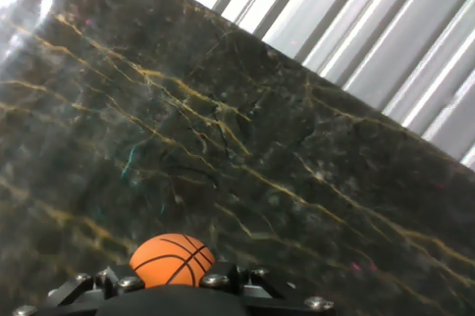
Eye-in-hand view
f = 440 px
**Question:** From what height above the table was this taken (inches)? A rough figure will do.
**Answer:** 15

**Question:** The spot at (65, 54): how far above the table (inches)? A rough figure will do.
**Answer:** 0

